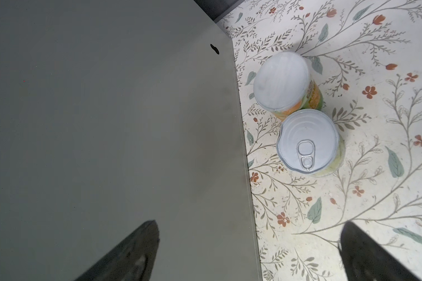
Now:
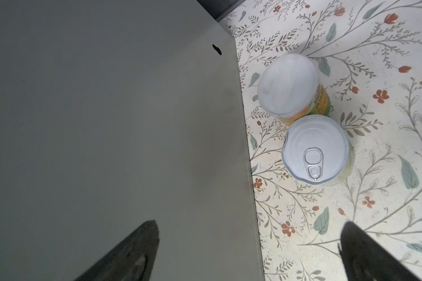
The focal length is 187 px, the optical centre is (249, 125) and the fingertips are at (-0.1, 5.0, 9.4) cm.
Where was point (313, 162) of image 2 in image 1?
[306, 153]
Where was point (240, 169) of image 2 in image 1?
[237, 165]
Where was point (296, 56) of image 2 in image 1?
[290, 54]
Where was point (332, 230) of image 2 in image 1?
[324, 218]
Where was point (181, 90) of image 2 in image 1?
[180, 87]
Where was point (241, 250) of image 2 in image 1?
[238, 239]
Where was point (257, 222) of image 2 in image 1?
[253, 214]
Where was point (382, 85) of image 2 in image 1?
[370, 81]
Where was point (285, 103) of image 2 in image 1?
[279, 98]
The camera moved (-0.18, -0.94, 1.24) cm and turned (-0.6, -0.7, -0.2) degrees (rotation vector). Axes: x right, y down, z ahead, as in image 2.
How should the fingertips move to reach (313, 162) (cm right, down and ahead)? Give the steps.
Match in image 1: (306, 153)
Lens distortion: small, but non-square pixels can throw off triangulation
Depth by eye ≈ 20.8 cm
Right of the camera ≈ 7.2 cm
Down from the camera ≈ 3.9 cm
Offset = (right, down, depth) - fingertips = (7.2, 3.9, 20.8) - (-0.1, 5.0, 9.4) = (7.3, -1.1, 11.4) cm
Between the fingers? no
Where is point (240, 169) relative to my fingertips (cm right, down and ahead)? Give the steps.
Match in image 1: (237, 165)
Lens distortion: small
Corrected for the turn = (237, 165) rotated by (0.6, 0.7, 0.2) degrees = (239, 163)
Shift in y = 163 - 169 = -6 px, too small to triangulate
Depth by eye ≈ 29.4 cm
Right of the camera ≈ -1.4 cm
Down from the camera ≈ 6.5 cm
Offset = (right, down, depth) - fingertips = (-1.4, 6.5, 29.4) - (-0.1, 5.0, 9.4) = (-1.3, 1.5, 20.0) cm
Between the fingers? no
